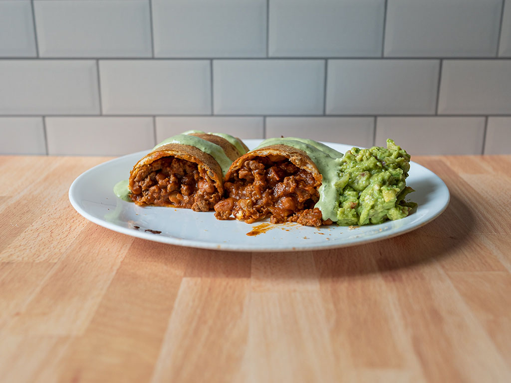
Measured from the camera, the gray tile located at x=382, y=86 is 0.932 m away.
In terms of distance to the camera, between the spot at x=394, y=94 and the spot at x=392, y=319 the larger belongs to the spot at x=394, y=94.
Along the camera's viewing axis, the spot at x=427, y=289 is 0.574 m out.
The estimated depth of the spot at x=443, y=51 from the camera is 0.915 m.
